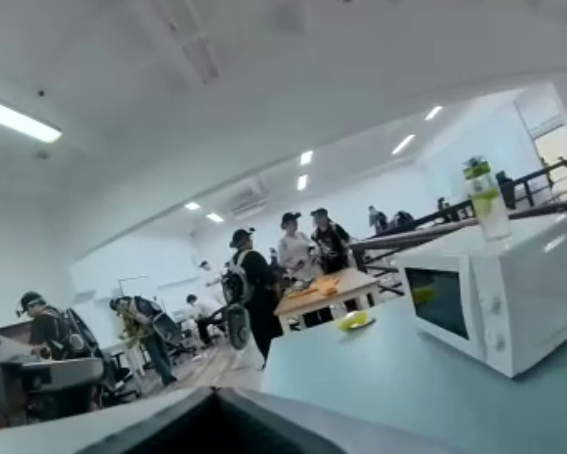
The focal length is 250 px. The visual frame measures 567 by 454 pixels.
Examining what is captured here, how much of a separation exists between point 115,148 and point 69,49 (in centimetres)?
138.1

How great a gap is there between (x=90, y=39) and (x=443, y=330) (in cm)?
280.1

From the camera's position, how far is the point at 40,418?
14.8 cm

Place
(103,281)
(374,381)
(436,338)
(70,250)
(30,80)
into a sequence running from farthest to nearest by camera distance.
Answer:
(103,281), (70,250), (30,80), (436,338), (374,381)

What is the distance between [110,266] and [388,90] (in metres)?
4.462

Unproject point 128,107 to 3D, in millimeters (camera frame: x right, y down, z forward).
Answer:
(-1654, -1414, 2382)

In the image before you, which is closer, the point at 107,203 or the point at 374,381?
the point at 374,381

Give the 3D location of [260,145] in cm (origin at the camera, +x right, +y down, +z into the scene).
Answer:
(-22.5, -86.3, 264.0)

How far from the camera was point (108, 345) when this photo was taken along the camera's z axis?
2588 millimetres

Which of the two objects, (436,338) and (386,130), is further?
(386,130)

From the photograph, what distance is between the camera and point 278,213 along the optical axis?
5608 mm

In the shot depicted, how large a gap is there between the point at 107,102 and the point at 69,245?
191.5cm

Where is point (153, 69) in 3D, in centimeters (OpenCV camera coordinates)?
(-120.8, -164.4, 213.5)

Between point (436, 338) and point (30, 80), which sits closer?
point (436, 338)

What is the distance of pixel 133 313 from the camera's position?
240.4cm

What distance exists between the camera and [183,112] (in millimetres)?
2649

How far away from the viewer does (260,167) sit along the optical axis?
8.712 ft

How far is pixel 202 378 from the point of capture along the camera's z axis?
2.557m

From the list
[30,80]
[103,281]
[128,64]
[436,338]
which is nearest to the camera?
[436,338]

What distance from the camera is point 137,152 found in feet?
8.597

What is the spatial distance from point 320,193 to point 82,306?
5.124 m

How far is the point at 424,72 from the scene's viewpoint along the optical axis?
275.6 cm

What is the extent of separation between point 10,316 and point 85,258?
1.417 m
